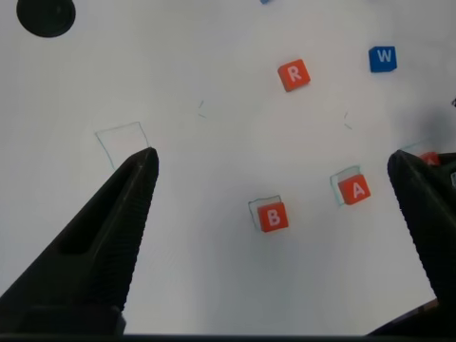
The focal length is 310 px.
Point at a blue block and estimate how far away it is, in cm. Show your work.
Position in the image: (384, 58)
Opposite edges: (369, 59), (396, 59)
Apparent size = 396 − 369 = 27 px
True size ≈ 3.6 cm
Distance from the camera = focal length × true size / apparent size = 310 × 3.6 / 27 = 41.3 cm
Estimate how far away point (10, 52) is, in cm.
32.7
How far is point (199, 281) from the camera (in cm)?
35.2
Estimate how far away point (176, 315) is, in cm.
34.5
